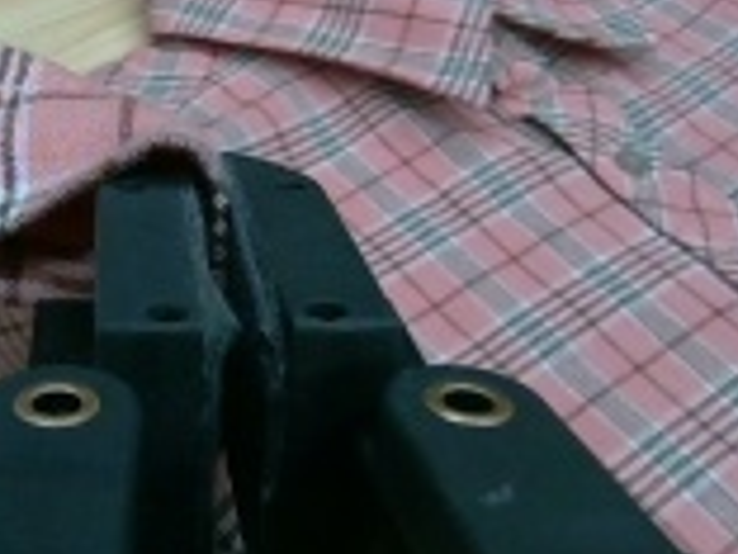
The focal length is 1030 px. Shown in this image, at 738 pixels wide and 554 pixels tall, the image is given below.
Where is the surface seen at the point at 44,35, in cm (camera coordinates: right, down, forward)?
(-11.9, -9.0, 36.4)

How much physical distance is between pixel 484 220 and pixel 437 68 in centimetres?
5.2

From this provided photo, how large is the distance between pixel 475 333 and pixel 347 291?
0.706 feet

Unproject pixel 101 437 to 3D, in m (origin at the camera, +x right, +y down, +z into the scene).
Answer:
(-0.018, 0.011, 0.069)

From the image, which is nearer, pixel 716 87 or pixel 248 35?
pixel 248 35

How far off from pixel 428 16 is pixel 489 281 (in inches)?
3.73

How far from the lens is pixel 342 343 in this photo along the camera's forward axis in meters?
0.084

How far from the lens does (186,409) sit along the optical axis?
0.081 m

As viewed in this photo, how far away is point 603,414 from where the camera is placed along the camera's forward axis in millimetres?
294

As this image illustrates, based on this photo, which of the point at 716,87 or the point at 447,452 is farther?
the point at 716,87

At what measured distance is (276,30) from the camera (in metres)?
0.351

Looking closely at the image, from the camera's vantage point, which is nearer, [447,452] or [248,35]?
[447,452]

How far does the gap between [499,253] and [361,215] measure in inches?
1.64

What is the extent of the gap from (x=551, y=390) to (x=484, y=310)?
0.097 feet

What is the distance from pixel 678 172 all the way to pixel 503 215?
62mm

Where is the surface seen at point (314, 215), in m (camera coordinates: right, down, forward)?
(-0.006, -0.006, 0.105)

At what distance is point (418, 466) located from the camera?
0.073m

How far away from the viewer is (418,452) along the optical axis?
7.4 cm

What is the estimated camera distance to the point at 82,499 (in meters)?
0.063

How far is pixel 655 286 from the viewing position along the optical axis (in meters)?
0.325

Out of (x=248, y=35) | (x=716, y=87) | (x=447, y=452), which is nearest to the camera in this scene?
(x=447, y=452)

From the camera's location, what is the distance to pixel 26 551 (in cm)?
5.8

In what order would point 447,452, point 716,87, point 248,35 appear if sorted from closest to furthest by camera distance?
1. point 447,452
2. point 248,35
3. point 716,87
